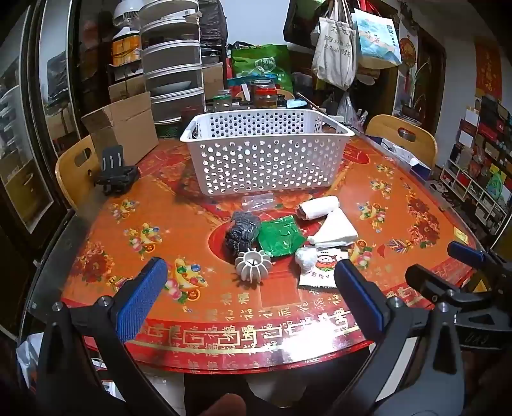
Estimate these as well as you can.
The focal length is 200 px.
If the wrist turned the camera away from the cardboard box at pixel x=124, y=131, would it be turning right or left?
right

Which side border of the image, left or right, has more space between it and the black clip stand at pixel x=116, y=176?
right

